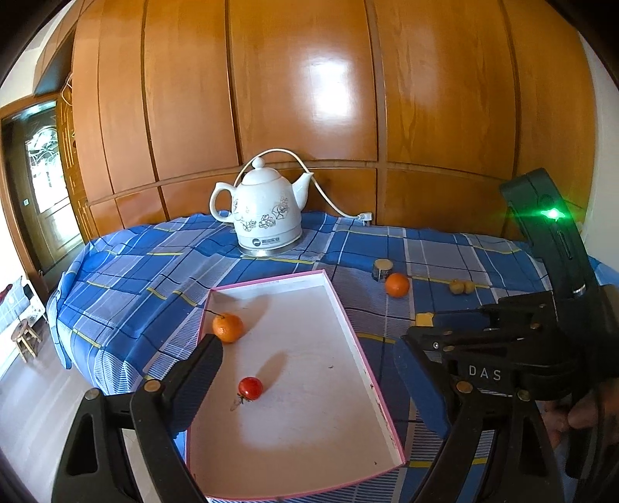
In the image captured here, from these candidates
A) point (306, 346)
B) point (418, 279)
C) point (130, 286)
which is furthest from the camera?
point (130, 286)

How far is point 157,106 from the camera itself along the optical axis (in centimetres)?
54.1

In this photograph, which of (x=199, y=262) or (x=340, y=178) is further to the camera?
(x=340, y=178)

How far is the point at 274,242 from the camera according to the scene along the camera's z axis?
48.4 cm

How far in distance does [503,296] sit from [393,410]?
312mm

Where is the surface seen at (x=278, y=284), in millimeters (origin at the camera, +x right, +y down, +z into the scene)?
(-46, 23, 372)

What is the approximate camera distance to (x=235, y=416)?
0.21 m

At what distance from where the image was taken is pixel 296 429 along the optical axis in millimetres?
195

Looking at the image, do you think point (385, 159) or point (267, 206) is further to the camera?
point (385, 159)

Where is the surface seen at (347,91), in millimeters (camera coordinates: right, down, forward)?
(94, -423, 440)

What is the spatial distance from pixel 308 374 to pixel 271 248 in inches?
11.80

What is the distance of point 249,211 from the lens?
448 millimetres

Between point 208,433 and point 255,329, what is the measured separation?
0.16 m

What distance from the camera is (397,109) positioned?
17.10 inches

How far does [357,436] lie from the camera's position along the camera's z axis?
183 millimetres

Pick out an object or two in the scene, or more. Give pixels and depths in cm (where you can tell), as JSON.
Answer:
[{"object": "small orange", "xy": [228, 327], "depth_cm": 28.5}, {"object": "tray", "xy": [340, 301]}, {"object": "shiny red tomato", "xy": [250, 388], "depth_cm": 21.8}]

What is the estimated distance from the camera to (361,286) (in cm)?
38.2

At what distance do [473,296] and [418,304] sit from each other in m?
0.12
